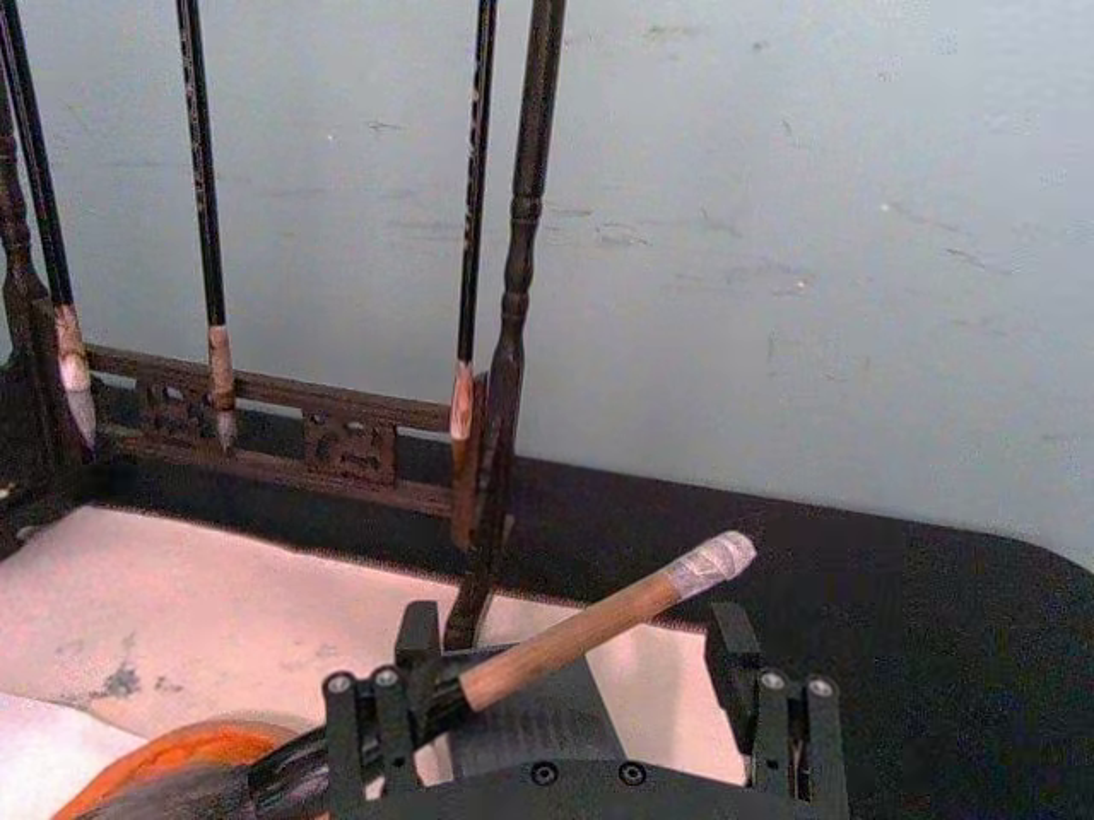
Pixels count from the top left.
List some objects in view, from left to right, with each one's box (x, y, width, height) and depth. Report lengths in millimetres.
beige felt mat: [0, 507, 744, 275]; 327 mm
calligraphy brush: [0, 0, 96, 449]; 334 mm
dark wooden brush rack: [0, 0, 564, 647]; 354 mm
calligraphy brush: [176, 0, 62, 453]; 326 mm
calligraphy brush: [450, 0, 47, 472]; 304 mm

